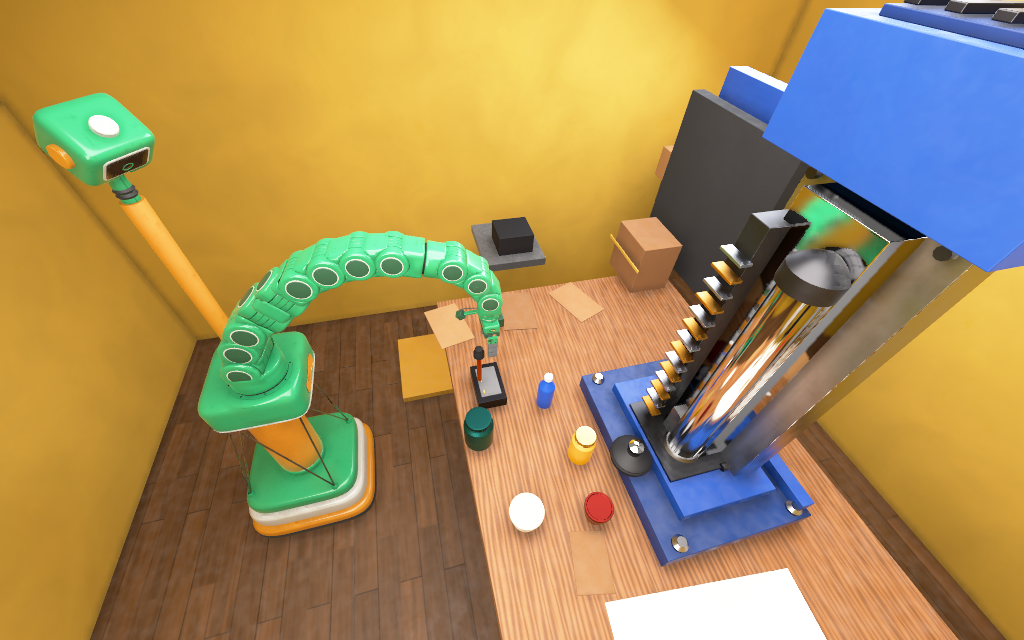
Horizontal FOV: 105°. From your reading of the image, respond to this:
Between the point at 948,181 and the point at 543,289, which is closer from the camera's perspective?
the point at 948,181

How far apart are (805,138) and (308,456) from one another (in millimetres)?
1811

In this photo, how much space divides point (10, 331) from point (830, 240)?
7.860 feet

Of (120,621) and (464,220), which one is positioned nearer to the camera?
(120,621)

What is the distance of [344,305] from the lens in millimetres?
2555

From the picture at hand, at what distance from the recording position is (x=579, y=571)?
41.15 inches

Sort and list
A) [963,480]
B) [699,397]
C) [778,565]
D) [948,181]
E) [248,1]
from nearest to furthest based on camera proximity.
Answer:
1. [948,181]
2. [699,397]
3. [778,565]
4. [248,1]
5. [963,480]

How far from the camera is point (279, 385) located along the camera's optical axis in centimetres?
124.6

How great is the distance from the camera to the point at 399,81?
174.7cm

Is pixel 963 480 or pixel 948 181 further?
pixel 963 480

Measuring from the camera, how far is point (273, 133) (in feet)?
5.787

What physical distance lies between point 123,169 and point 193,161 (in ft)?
3.707

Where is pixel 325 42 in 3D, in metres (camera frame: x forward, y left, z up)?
(1.585, 0.748, 1.113)

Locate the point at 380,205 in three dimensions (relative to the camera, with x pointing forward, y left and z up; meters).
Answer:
(2.134, 0.711, 0.619)

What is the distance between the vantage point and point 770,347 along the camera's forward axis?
79.2cm

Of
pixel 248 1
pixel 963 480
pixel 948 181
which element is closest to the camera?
pixel 948 181

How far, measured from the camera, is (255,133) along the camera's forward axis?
1746 mm

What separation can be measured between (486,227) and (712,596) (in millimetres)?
1718

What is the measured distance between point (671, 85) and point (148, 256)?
2.838 meters

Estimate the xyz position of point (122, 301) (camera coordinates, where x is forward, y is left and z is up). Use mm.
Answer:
(1896, 1870, 89)

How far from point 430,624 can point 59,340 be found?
5.983ft

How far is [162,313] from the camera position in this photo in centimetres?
217.1

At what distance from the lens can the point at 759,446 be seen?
1.029 meters
